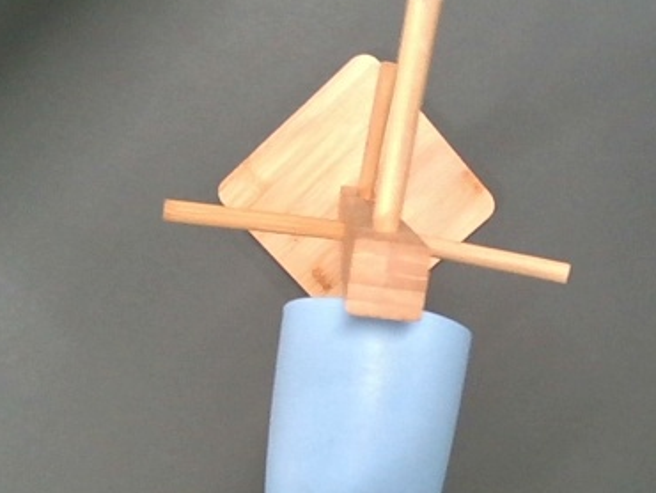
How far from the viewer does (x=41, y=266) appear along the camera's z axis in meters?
0.56

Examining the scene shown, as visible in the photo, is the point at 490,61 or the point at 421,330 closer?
the point at 421,330

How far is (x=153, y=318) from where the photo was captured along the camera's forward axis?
0.57 meters

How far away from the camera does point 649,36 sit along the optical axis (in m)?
0.53

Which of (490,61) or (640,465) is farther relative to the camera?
(640,465)

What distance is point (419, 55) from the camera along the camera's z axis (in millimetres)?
217

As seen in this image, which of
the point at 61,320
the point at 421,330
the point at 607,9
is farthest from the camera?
the point at 61,320

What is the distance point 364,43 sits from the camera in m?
0.54

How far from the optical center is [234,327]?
566 millimetres

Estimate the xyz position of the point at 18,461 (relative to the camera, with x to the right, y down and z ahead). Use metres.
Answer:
(-0.267, 0.186, 0.583)

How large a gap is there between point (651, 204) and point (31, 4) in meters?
0.50

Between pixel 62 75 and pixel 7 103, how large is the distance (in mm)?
48

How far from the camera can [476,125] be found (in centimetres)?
54.4

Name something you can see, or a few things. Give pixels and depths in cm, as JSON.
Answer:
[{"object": "cup", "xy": [364, 446], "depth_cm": 23.4}]

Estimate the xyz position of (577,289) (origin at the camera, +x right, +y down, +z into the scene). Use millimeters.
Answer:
(206, 36, 560)

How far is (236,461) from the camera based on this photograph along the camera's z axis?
582 millimetres

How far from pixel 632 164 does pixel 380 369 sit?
1.297ft

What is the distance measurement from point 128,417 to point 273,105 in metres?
0.29
